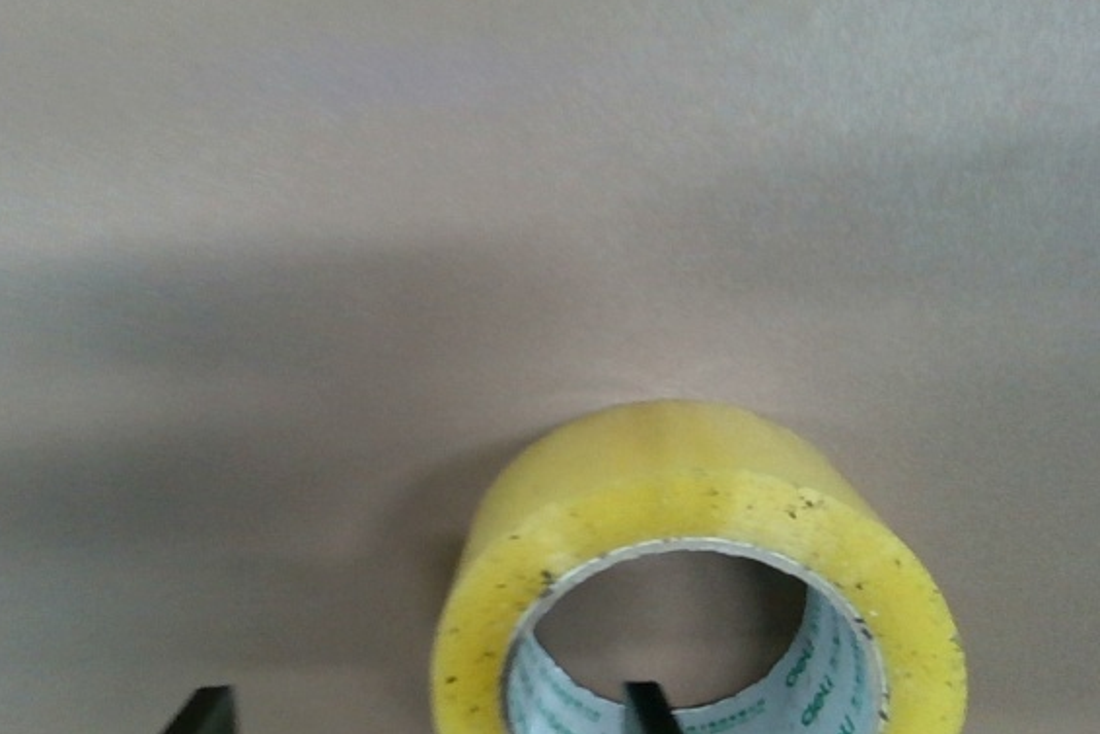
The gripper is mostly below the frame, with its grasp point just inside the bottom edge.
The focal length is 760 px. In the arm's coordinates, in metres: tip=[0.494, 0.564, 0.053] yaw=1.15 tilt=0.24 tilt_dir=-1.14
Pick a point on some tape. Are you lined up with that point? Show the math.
Tape: at (851, 723)
Going straight down, the gripper lands at: (437, 685)
Offset right in the image ≈ 0.094 m
Offset up in the image ≈ -0.012 m
Image right, in the arm's axes = (cos(yaw), sin(yaw)) = (cos(1.15), sin(1.15)) = (0.408, 0.913)
Image up, in the arm's axes = (-sin(yaw), cos(yaw)) = (-0.913, 0.408)
Move = offset right × image right + offset up × image up = 0.094 × (0.408, 0.913) + (-0.012) × (-0.913, 0.408) = (0.049, 0.081) m
Goal = tip + move = (0.494, 0.564) + (0.049, 0.081) = (0.543, 0.645) m
Length of the move = √(0.049² + 0.081²) = 0.095 m
Lined up (within 0.02 m)? 0.095 ≥ 0.02, so no
